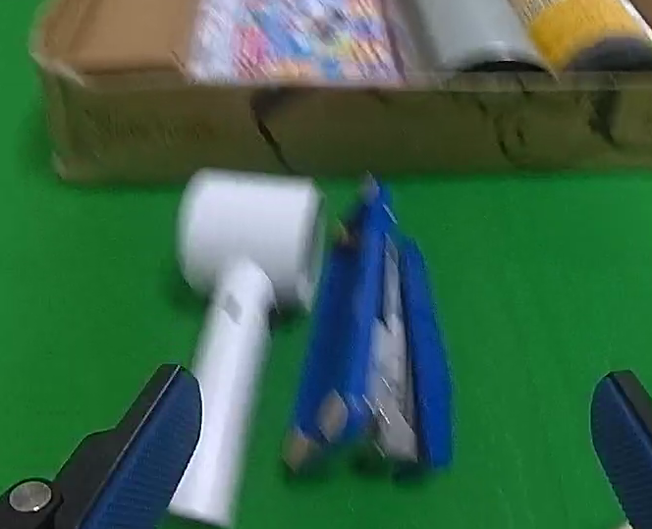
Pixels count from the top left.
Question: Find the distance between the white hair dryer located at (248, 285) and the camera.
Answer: 25.1 centimetres

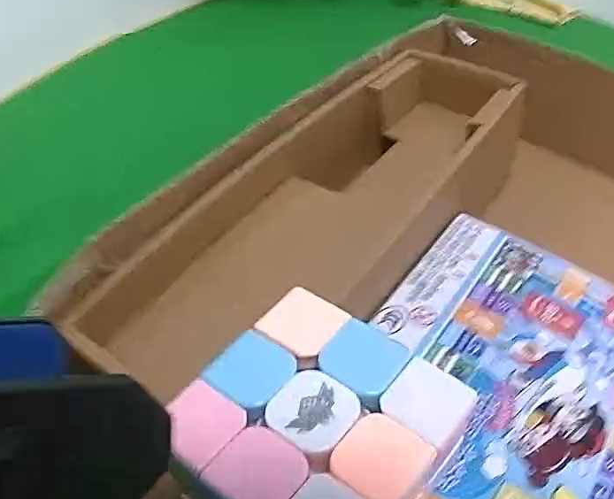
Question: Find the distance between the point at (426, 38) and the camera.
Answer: 33.5 centimetres

